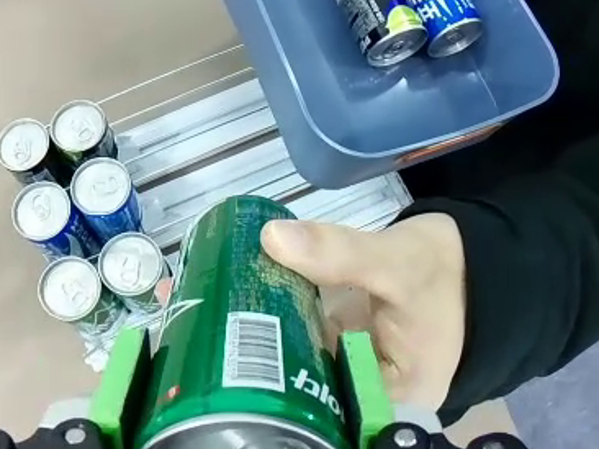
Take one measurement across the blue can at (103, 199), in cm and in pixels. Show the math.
Actual size ~ 4.8 cm
Edges: (78, 208), (133, 189)
Size in the image = sqrt((133 - 78)**2 + (208 - 189)**2) = 58 px
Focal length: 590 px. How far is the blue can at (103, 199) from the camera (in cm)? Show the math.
Distance from the camera = focal length * actual size / size in the image = 590 * 4.8 / 58 = 48.8 cm
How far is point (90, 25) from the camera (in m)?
0.71
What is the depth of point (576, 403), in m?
1.43
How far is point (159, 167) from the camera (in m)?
0.64
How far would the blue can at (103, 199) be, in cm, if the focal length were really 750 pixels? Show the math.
Distance from the camera = focal length * actual size / size in the image = 750 * 4.8 / 58 = 62.1 cm
